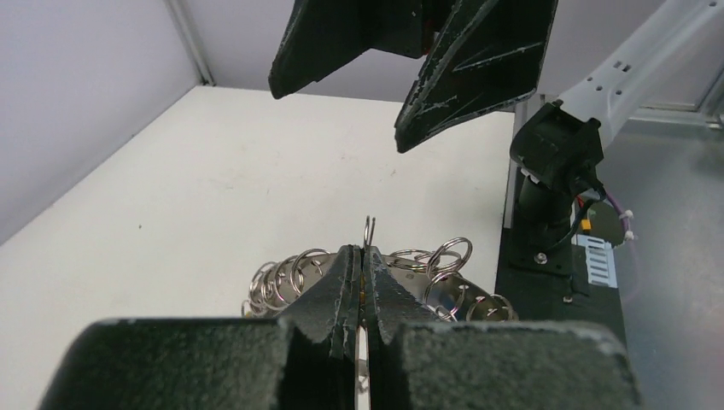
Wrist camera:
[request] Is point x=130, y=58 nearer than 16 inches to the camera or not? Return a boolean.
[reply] False
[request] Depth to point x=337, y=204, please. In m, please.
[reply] 0.528 meters.
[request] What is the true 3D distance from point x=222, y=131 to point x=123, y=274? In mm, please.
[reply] 309 millimeters.
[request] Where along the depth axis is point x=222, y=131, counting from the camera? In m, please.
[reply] 0.685 meters.
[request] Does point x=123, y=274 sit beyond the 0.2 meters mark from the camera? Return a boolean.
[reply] True
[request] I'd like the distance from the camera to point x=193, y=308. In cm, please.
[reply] 44.6 centimeters.
